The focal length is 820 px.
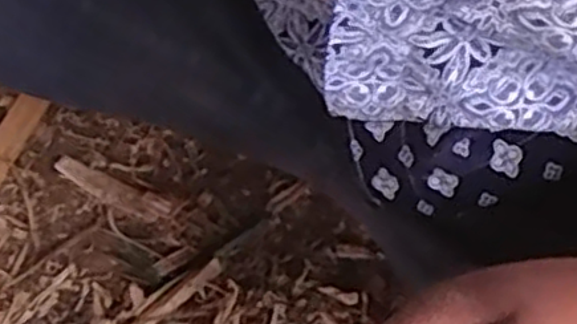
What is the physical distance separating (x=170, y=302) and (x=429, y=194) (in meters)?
0.189

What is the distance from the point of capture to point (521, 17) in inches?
8.90

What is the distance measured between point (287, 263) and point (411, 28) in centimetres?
24.3

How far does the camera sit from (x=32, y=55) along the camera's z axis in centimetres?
35.2

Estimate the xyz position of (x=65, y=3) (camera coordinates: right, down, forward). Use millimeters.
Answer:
(-95, -68, 343)

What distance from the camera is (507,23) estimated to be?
0.755 ft

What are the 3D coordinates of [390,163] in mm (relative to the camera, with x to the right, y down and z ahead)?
(38, 1, 315)

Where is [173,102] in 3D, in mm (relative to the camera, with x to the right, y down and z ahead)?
(-54, -28, 381)

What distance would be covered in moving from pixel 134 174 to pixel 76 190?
3.7 centimetres

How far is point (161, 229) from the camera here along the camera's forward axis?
1.562 ft

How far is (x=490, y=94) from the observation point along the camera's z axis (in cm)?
26.8

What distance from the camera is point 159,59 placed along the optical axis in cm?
36.1

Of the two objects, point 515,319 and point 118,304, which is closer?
point 515,319

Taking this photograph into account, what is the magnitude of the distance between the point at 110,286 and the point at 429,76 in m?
0.258

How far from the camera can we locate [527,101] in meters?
0.272

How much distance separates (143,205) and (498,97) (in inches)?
10.14

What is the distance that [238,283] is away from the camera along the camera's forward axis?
0.454m

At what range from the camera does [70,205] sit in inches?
18.91

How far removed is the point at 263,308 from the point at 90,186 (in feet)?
0.416

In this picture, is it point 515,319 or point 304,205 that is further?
point 304,205
